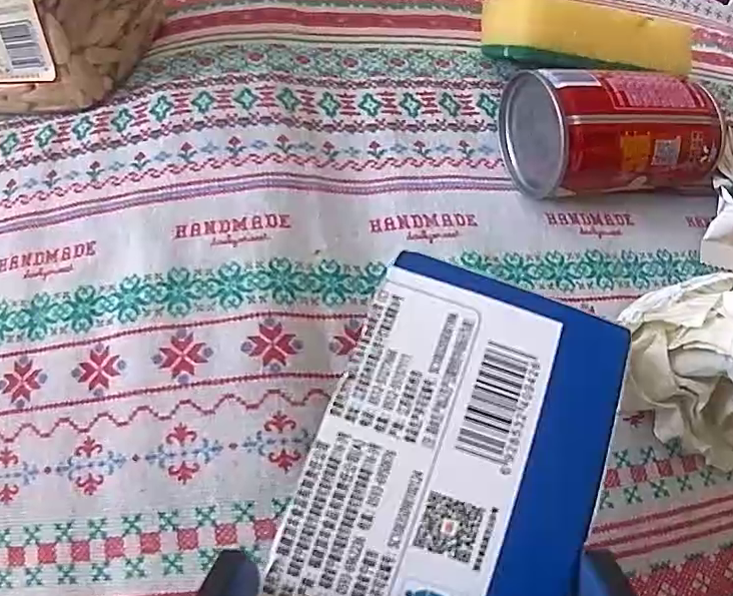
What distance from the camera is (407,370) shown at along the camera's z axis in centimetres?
12.1

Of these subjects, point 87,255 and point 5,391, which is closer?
point 5,391

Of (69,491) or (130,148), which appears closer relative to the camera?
(69,491)

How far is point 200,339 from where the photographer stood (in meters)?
0.189

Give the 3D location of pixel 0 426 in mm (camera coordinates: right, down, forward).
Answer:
(-118, 35, 169)

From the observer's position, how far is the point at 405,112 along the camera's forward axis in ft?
0.854

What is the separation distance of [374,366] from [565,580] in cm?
5.6

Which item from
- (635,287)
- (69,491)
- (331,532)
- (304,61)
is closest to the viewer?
(331,532)

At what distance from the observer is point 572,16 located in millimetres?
233

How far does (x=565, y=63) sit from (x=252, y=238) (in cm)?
15.0

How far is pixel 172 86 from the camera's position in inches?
9.86

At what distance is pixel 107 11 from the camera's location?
0.765ft

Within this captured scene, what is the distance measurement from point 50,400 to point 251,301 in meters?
0.073

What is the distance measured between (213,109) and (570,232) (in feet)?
0.497

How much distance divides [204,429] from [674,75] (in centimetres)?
22.7

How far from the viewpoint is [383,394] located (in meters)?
0.118

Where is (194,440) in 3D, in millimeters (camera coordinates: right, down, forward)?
(-51, 40, 172)

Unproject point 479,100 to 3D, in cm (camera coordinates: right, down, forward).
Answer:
(5.0, -9.2, 27.1)

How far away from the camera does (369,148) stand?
24.7 cm

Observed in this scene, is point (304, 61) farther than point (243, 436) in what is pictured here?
Yes

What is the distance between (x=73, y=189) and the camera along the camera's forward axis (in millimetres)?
220

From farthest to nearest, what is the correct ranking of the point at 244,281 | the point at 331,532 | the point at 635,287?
the point at 635,287
the point at 244,281
the point at 331,532

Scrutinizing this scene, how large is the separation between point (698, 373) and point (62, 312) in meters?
0.204
